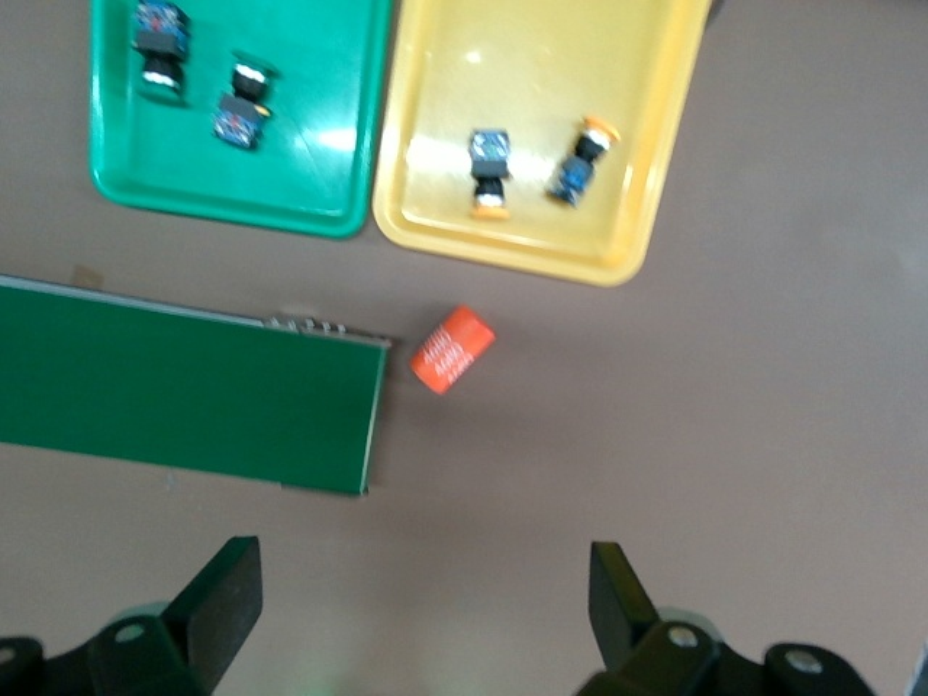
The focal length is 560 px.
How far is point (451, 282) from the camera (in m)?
0.572
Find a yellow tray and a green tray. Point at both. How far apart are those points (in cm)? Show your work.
Yellow tray: at (537, 231), depth ≈ 56.4 cm
Green tray: at (312, 181), depth ≈ 54.2 cm
Difference in the image plane ≈ 22.4 cm
Depth difference = 56.4 - 54.2 = 2.2 cm
Total distance = sqrt(difference in the image plane^2 + depth difference^2) = sqrt(22.4^2 + 2.2^2) = 22.5 cm
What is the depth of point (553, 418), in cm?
61.0
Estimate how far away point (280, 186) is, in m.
0.542
